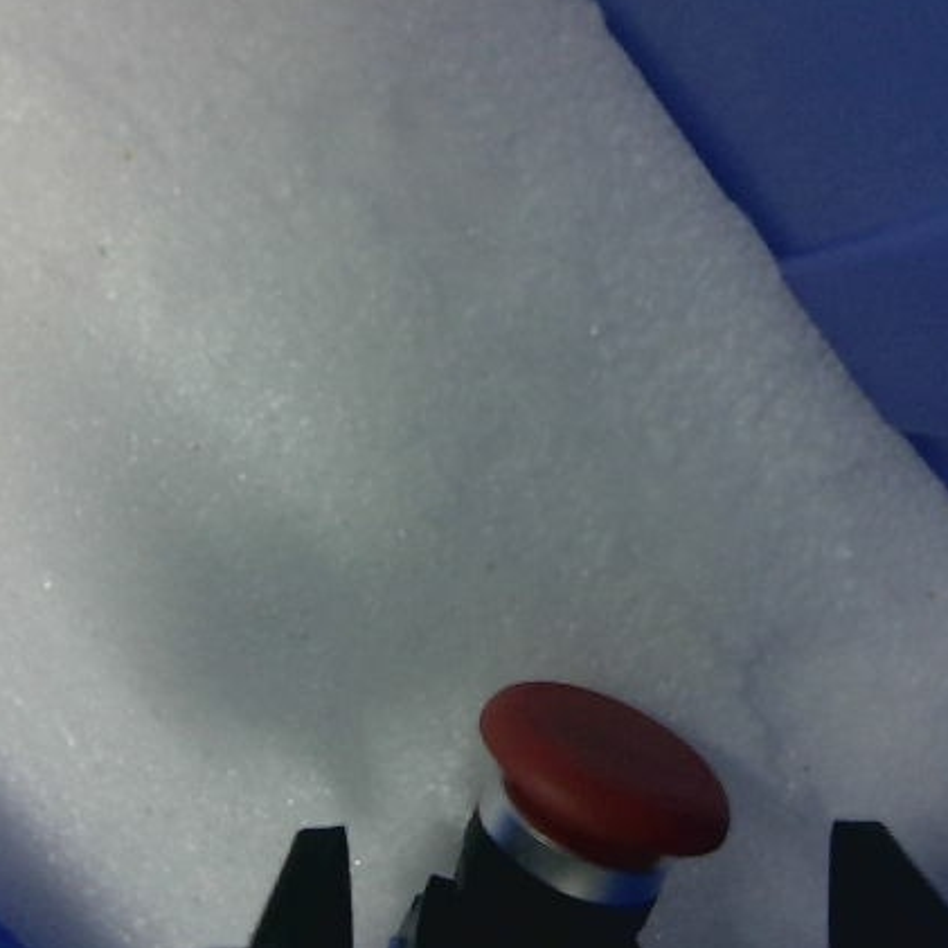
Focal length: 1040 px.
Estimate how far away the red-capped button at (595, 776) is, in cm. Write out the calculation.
Real span: about 3.8 cm
Edge pixels: (479, 718), (721, 839)
Apparent span = sqrt((721 - 479)^2 + (839 - 718)^2) = 271 px
Distance = focal length * real span / apparent span = 1040 * 3.8 / 271 = 14.6 cm
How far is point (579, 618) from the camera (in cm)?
16.9
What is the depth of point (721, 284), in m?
0.163
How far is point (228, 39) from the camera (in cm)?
15.8
